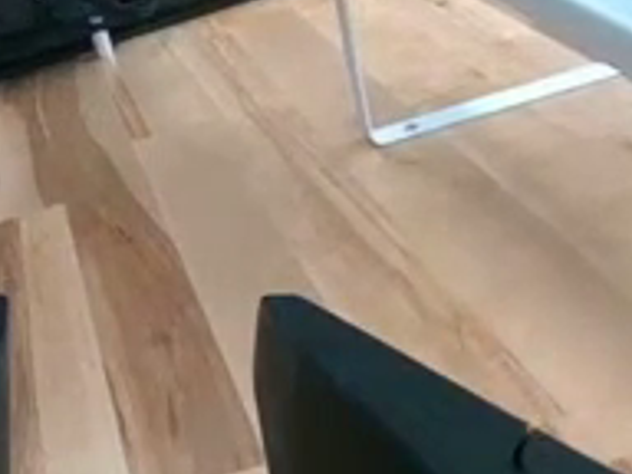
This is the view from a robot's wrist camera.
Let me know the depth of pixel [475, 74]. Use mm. 573
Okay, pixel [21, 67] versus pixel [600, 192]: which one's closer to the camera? pixel [600, 192]
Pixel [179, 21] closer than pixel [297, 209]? Nope
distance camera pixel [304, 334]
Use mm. 98
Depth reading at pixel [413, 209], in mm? 471
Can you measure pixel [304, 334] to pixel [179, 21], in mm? 675
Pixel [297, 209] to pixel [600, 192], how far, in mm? 120
